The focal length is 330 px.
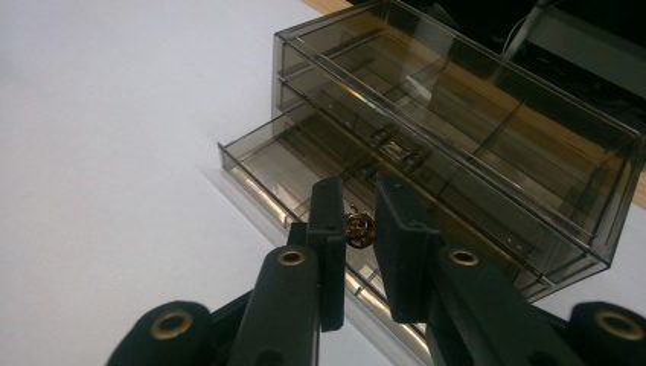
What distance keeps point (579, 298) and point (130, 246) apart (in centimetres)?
34.0

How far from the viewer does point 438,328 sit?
0.071 m

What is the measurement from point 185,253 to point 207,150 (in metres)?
0.098

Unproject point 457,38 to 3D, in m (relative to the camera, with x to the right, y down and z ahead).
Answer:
(0.111, -0.118, 0.268)

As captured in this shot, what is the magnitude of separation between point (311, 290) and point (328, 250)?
14 millimetres

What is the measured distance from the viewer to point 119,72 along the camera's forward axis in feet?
1.092

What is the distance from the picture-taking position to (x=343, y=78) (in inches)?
8.19

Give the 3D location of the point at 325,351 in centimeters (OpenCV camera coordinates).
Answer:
(0.2, 10.4, 20.5)

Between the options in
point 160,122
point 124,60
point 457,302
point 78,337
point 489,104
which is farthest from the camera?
point 124,60

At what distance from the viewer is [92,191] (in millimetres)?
250

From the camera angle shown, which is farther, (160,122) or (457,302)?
(160,122)

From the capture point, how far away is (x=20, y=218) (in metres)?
0.229

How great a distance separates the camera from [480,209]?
188 mm

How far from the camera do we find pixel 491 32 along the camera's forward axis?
5.351 ft

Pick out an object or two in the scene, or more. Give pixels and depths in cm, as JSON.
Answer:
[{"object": "small round metallic knob", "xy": [360, 229], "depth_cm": 9.3}]

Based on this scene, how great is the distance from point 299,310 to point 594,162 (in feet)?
0.933

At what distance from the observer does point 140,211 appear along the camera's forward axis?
245 mm

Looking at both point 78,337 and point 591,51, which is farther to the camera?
point 591,51
